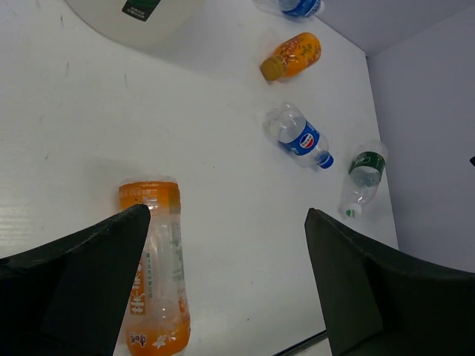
> If the photo is revealed on screen with a downward wipe, which of the orange bottle at x=299, y=52 or the white cap at x=352, y=209 shows up first?
the orange bottle
> To crop the orange bottle at x=299, y=52 out of the photo while keeping the white cap at x=352, y=209, which edge should you trim from: top or bottom?
top
